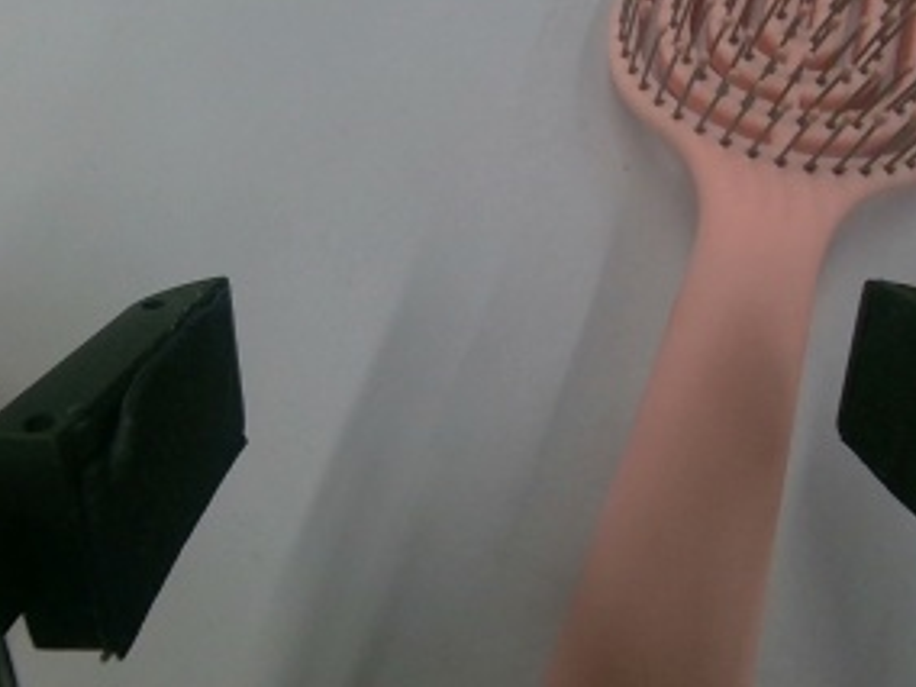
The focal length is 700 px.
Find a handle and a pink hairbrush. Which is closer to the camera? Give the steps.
Handle: pixel (666, 620), depth ≈ 10.3 cm
Pink hairbrush: pixel (820, 33), depth ≈ 12.8 cm
Comparison: 10.3 < 12.8
Closer to the camera: handle
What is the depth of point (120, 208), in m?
0.154
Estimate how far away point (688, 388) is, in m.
0.111
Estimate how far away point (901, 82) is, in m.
0.124
